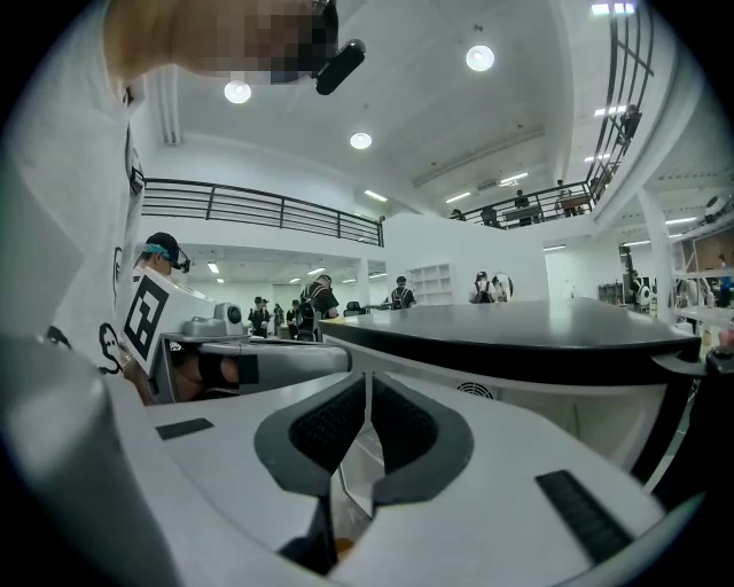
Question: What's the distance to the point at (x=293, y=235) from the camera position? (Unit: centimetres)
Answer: 370.4

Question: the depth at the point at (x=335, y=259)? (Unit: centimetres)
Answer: 461.6

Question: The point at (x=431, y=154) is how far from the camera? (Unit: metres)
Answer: 4.206

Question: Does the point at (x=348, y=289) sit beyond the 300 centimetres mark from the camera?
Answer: Yes

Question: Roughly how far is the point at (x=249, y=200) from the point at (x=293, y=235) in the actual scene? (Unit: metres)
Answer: 1.240

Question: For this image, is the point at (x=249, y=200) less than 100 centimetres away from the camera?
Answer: No

